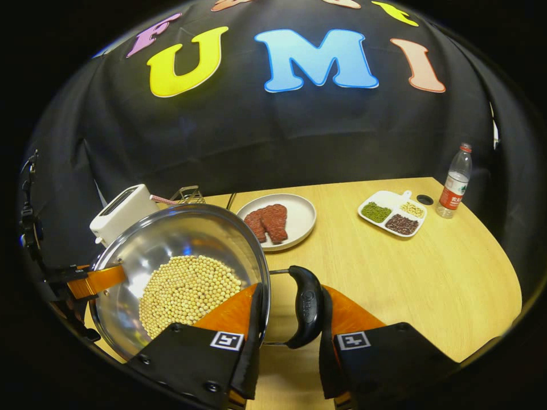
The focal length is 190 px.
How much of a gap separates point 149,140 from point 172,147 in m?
0.123

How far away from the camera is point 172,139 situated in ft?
1.818

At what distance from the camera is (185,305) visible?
17.3 centimetres

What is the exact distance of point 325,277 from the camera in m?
0.300

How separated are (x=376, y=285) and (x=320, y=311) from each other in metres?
0.235

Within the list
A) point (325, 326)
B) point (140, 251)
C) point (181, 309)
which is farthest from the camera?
point (140, 251)

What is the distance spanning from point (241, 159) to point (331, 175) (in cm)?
31.8

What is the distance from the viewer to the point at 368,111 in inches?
17.66

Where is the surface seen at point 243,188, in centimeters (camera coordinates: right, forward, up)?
(-11.2, 67.3, 6.8)

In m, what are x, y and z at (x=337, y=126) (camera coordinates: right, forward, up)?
(0.195, 0.500, 0.280)

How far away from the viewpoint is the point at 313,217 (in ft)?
1.398

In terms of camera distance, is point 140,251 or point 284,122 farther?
point 284,122

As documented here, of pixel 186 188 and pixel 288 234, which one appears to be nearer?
pixel 288 234

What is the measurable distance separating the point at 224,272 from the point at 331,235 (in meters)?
0.264

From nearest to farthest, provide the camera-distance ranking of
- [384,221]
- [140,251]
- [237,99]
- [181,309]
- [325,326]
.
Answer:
1. [325,326]
2. [181,309]
3. [140,251]
4. [384,221]
5. [237,99]

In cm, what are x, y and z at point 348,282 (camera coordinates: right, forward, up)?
(13.0, 27.8, -15.6)

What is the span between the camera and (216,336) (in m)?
0.062

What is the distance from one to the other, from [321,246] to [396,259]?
0.164 meters

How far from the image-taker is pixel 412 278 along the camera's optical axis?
236mm

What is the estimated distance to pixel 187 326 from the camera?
0.219 feet

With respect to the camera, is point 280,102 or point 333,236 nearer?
point 333,236

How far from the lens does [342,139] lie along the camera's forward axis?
52.3 centimetres

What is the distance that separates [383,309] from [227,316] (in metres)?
0.261
